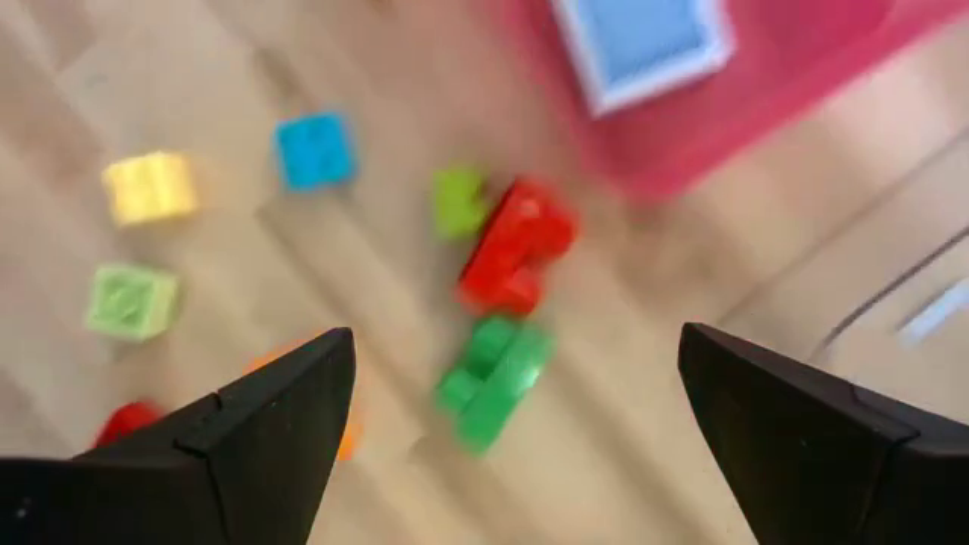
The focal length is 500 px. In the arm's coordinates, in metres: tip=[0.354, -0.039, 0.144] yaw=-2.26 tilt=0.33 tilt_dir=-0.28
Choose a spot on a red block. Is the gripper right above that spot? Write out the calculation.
Red block: pixel (530, 232)
Spot straight below the gripper: (540, 292)
Offset right in the picture ≈ -0.005 m
Offset up in the picture ≈ 0.028 m
Picture right, in the arm's axes = (cos(yaw), sin(yaw)) = (cos(-2.26), sin(-2.26)) = (-0.636, -0.772)
Picture up, in the arm's axes = (-sin(yaw), cos(yaw)) = (0.772, -0.636)
Move = offset right × picture right + offset up × picture up = -0.005 × (-0.636, -0.772) + 0.028 × (0.772, -0.636) = (0.025, -0.014) m
New position = tip + move = (0.354, -0.039) + (0.025, -0.014) = (0.379, -0.053) m
Distance to move = √(0.025² + (-0.014)²) = 0.029 m
Lined up (within 0.02 m)? 0.029 ≥ 0.02, so no
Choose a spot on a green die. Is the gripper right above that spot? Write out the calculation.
Green die: pixel (137, 289)
Spot straight below the gripper: (540, 292)
Offset right in the picture ≈ -0.211 m
Offset up in the picture ≈ -0.002 m
Picture right, in the arm's axes = (cos(yaw), sin(yaw)) = (cos(-2.26), sin(-2.26)) = (-0.636, -0.772)
Picture up, in the arm's axes = (-sin(yaw), cos(yaw)) = (0.772, -0.636)
Move = offset right × picture right + offset up × picture up = -0.211 × (-0.636, -0.772) + (-0.002) × (0.772, -0.636) = (0.133, 0.164) m
New position = tip + move = (0.354, -0.039) + (0.133, 0.164) = (0.487, 0.125) m
Distance to move = √(0.133² + 0.164²) = 0.211 m
Lined up (within 0.02 m)? 0.211 ≥ 0.02, so no
